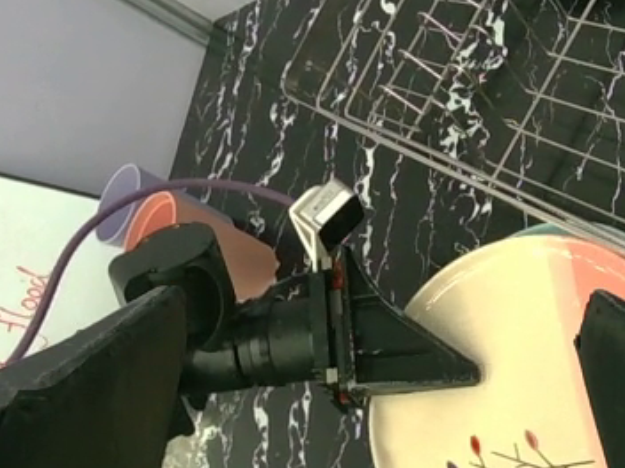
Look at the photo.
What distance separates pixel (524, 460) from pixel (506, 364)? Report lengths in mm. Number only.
62
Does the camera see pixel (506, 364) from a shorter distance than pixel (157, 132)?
Yep.
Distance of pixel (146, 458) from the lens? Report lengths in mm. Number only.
131
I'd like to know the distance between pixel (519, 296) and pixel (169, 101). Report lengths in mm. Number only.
670
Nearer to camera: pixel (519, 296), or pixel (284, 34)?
pixel (519, 296)
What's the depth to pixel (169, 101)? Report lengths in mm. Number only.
990
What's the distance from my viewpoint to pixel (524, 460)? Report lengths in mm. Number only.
419
